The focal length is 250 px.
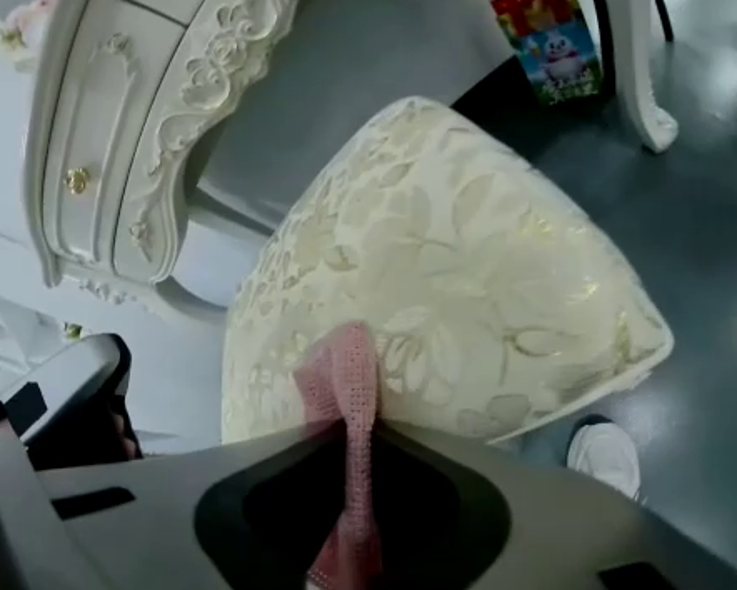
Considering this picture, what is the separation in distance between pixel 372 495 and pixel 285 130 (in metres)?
0.764

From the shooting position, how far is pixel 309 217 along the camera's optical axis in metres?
0.201

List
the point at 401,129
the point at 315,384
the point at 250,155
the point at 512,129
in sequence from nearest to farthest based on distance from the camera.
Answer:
the point at 315,384 < the point at 401,129 < the point at 512,129 < the point at 250,155

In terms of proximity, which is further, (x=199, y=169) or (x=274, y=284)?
(x=199, y=169)

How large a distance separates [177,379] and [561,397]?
1.208m

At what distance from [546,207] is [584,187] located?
1.726 ft

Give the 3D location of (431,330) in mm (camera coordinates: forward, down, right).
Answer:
(96, 14, 24)

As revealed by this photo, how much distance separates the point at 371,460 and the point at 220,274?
107.6 cm

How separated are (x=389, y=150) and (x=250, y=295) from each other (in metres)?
0.190

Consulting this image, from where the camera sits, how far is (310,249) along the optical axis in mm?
181

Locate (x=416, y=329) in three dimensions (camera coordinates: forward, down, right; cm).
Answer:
(10.1, 1.4, 1.9)

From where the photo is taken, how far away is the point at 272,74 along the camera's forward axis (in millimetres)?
469

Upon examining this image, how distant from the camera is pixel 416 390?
0.093 meters

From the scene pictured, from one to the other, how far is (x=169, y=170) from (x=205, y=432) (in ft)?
3.418

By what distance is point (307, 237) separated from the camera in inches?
7.52

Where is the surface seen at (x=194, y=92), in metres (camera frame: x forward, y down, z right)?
(0.184, -0.207, -0.176)

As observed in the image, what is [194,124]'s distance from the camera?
0.686ft

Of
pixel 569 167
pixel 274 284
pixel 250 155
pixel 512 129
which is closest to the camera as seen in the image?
pixel 274 284

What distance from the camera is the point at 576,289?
0.218 ft

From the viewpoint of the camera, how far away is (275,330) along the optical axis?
0.182 meters

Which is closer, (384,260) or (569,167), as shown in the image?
(384,260)

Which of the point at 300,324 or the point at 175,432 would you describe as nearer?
the point at 300,324

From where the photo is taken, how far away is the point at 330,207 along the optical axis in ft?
0.589
